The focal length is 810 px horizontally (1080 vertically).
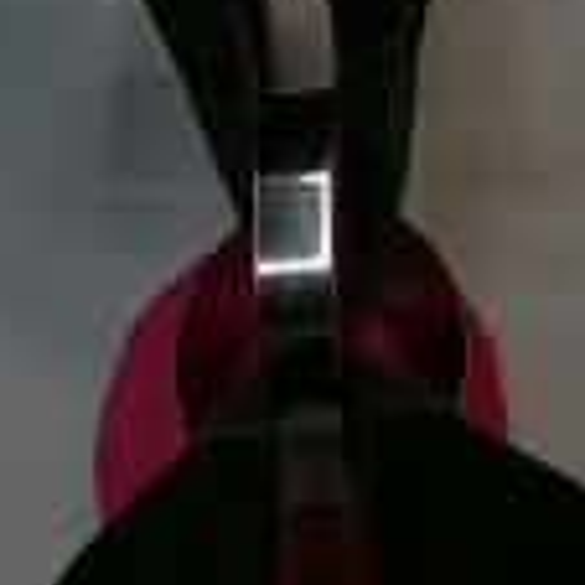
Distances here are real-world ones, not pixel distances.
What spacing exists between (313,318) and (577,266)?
0.102 m

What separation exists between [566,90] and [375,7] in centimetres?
9.5

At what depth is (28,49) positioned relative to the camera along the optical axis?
0.238m

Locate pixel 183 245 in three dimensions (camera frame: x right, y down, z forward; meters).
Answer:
(-0.028, -0.009, 0.209)

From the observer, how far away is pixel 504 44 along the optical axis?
229mm

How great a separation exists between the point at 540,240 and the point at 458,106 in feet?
0.124

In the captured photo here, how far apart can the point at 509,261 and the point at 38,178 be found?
12.4 cm

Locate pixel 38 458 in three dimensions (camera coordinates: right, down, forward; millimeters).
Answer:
(-58, 28, 185)

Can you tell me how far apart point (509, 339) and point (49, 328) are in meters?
0.111

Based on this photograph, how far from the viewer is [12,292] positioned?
204 millimetres

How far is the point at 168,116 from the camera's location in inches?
8.93

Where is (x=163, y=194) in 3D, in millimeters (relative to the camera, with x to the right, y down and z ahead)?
(-34, -19, 215)

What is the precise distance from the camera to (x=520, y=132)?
216 mm

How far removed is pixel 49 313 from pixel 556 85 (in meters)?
0.142

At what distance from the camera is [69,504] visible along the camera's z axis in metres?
0.181

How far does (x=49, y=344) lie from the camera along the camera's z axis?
7.78 inches

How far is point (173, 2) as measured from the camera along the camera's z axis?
0.505ft

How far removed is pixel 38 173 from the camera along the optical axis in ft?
0.718
